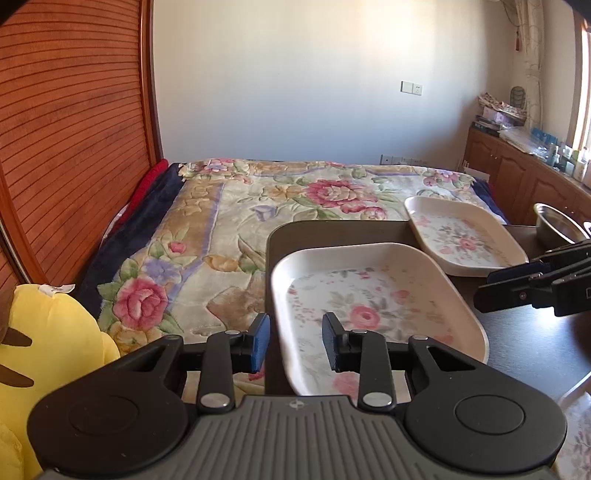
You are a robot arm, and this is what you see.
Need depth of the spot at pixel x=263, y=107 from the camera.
Around 1634 mm
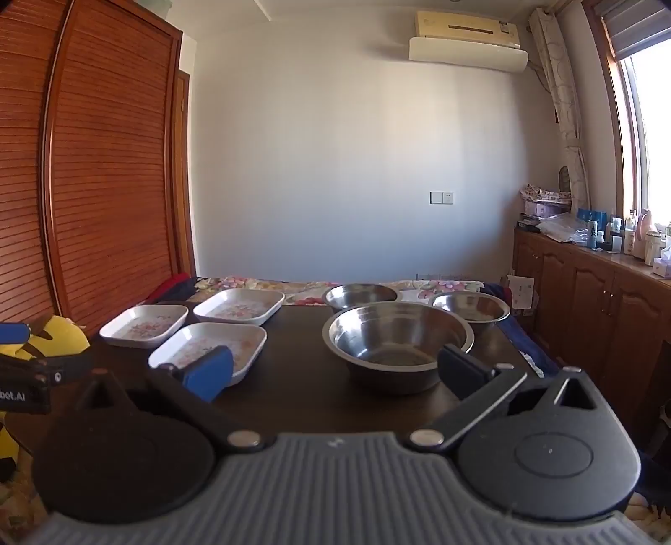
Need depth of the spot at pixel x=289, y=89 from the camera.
Around 1967 mm
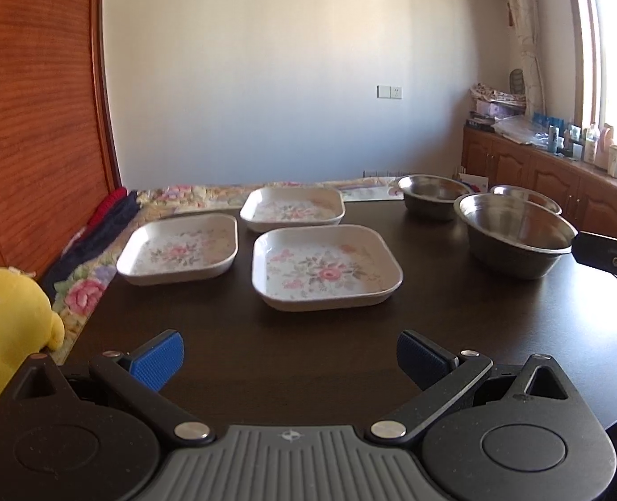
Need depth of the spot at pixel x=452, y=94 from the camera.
Around 1963 mm
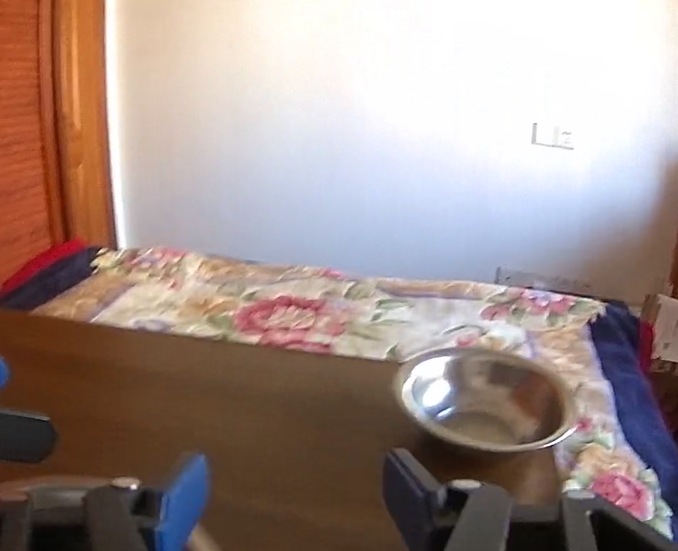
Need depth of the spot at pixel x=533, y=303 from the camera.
Around 1259 mm
